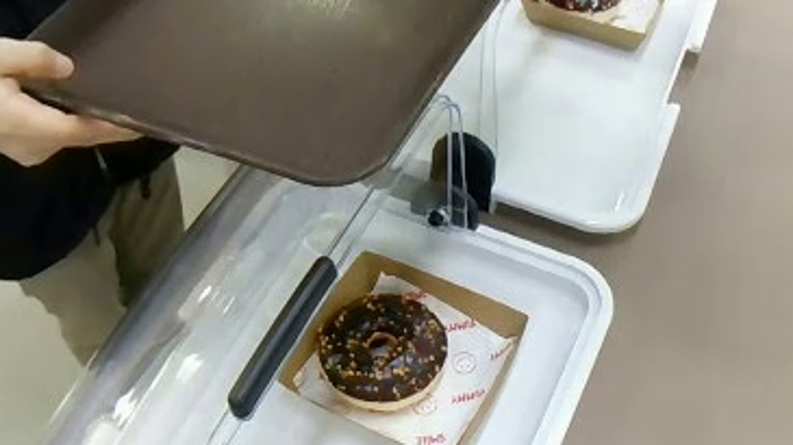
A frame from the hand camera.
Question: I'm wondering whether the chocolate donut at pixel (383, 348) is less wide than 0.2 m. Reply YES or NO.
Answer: YES.

